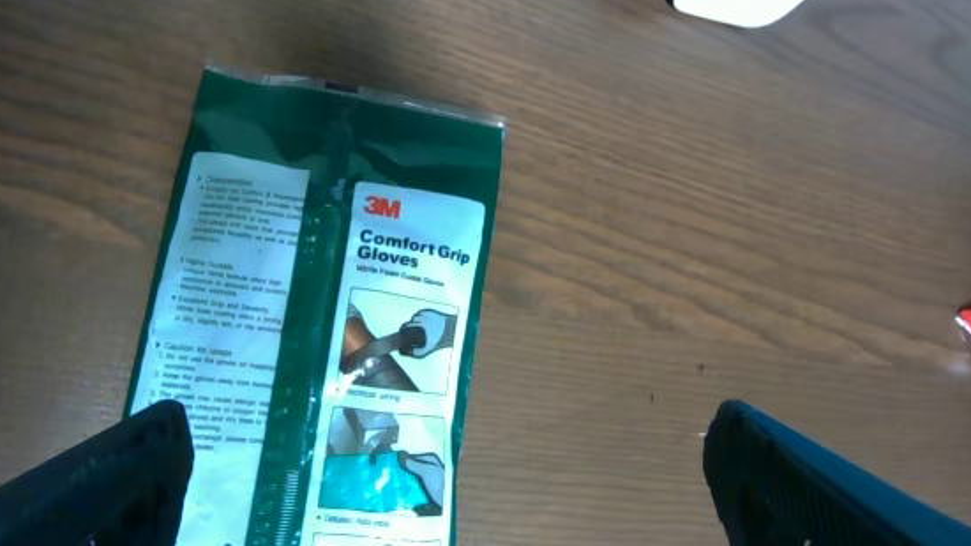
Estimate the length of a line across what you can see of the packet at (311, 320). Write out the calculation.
Real span ≈ 13.3 cm
Endpoints: (149, 299), (473, 341)
Apparent span = √((473 - 149)² + (341 - 299)²) = 327 px
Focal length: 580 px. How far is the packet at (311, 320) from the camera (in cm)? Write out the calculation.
Depth = focal length · real span / apparent span = 580 · 13.3 / 327 = 23.6 cm
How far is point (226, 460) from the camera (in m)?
0.217
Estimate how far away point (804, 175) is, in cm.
38.4
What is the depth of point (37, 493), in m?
0.064
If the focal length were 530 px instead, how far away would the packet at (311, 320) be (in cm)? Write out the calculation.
Depth = focal length · real span / apparent span = 530 · 13.3 / 327 = 21.6 cm
